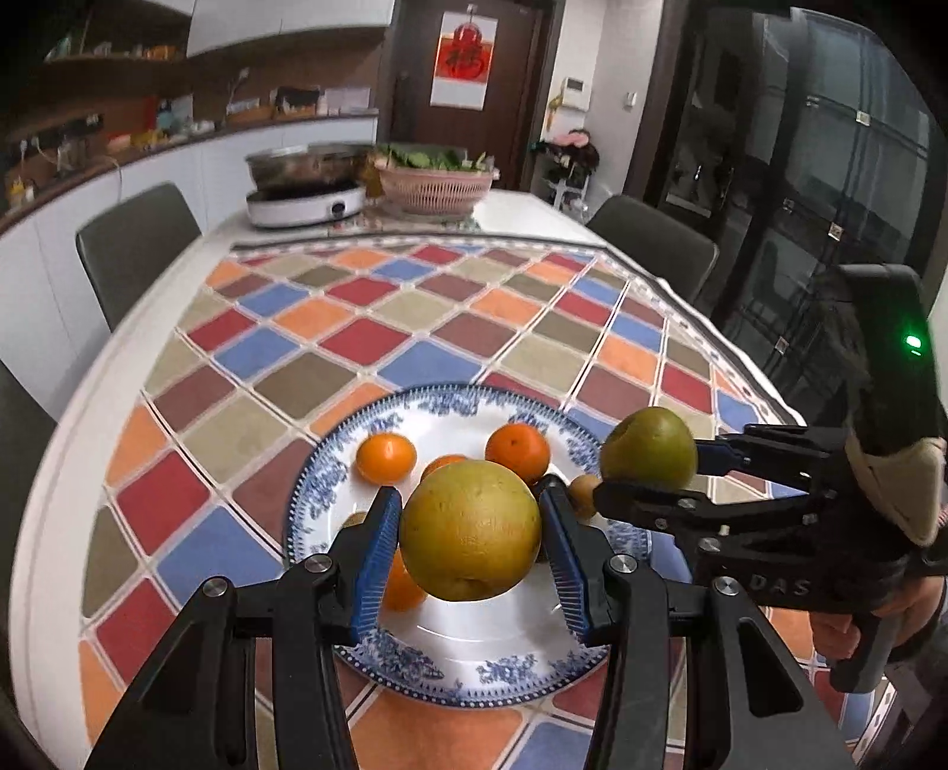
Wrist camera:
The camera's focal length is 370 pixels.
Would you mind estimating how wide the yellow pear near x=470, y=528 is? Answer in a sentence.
The breadth of the yellow pear near x=470, y=528 is about 1.8 in.

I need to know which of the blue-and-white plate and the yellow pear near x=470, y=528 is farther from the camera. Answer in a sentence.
Of the pair the blue-and-white plate and the yellow pear near x=470, y=528, the one farther out is the blue-and-white plate.

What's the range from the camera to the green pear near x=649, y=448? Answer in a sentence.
The green pear near x=649, y=448 appears at a camera distance of 5.5 in.

